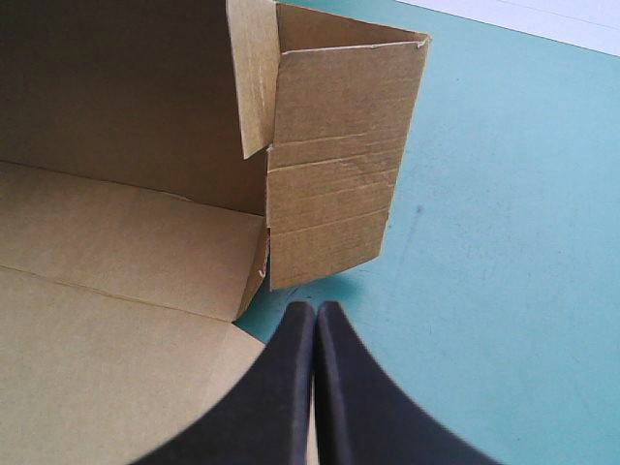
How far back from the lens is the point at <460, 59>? 61.4 centimetres.
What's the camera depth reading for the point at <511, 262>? 43.7 centimetres.
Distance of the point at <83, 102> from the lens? 34.8 centimetres.
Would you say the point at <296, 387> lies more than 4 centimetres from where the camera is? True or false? True.
